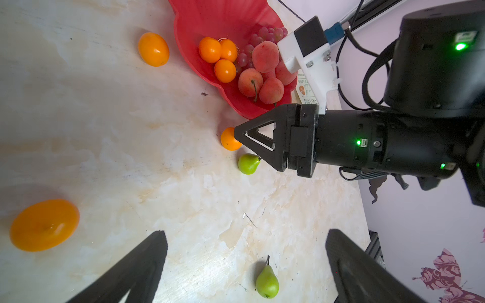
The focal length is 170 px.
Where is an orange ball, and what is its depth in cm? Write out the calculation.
Location: (229, 139)
Edge pixels: (225, 129), (234, 150)
Apparent size = sqrt((234 - 225)^2 + (150 - 129)^2) = 23 px
True size: about 3.1 cm
Depth = focal length * true size / apparent size = 170 * 3.1 / 23 = 22.9 cm
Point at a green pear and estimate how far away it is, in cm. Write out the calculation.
Location: (247, 163)
Edge pixels: (238, 158), (257, 168)
Apparent size = sqrt((257 - 238)^2 + (168 - 158)^2) = 21 px
True size: about 3.0 cm
Depth = focal length * true size / apparent size = 170 * 3.0 / 21 = 24.3 cm
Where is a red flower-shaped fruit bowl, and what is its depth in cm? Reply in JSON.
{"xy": [209, 16], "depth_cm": 27.6}
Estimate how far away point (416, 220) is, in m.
0.551
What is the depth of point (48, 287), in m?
0.129
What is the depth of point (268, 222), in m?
0.286
